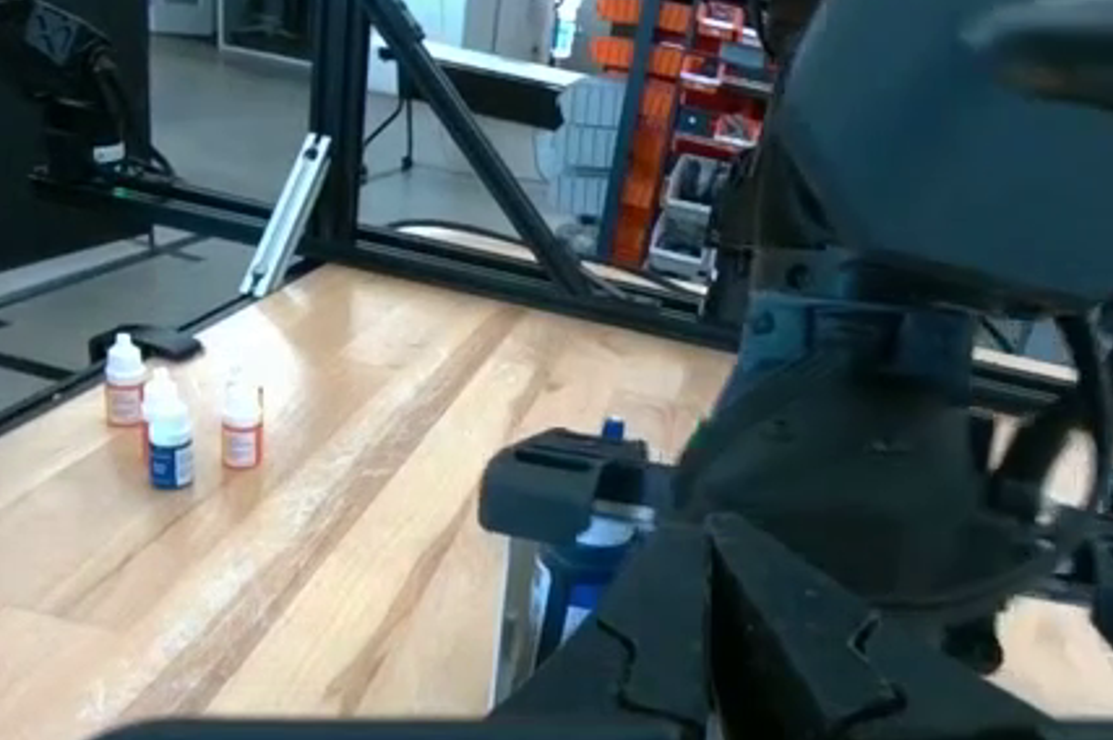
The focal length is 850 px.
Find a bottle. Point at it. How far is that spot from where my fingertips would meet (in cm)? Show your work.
Where the fingertips would meet: at (704, 544), depth ≈ 10.9 cm
Bottle: at (123, 371), depth ≈ 43.3 cm
Ahead = object depth - fingertip depth = 43.3 - 10.9 = 32.4 cm
Right of the fingertips ≈ -26.6 cm
Down from the fingertips ≈ -3.3 cm
Straight-line distance = √(ahead² + right² + down²) = √(32.4² + (-26.6)² + (-3.3)²) = 42.1 cm
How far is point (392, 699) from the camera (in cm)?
31.2
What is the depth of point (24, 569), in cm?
33.7
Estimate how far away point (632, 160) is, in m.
2.590
